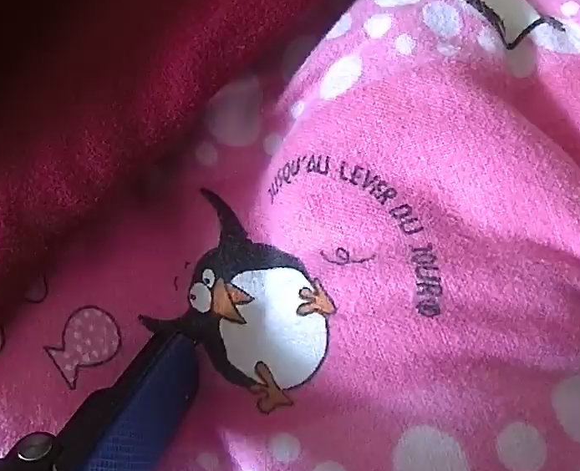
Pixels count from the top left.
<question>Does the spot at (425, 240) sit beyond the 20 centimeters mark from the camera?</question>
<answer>Nope.</answer>
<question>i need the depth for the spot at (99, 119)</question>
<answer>11.1 centimeters.</answer>
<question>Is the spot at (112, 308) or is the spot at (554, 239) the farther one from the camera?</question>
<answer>The spot at (112, 308).</answer>
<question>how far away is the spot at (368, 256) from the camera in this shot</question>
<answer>9.9 centimeters.</answer>
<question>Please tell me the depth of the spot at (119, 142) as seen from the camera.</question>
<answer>11.4 centimeters.</answer>
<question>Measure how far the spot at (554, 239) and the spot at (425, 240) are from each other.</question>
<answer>2.5 centimeters.</answer>
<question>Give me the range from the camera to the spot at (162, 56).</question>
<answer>11.6 centimeters.</answer>
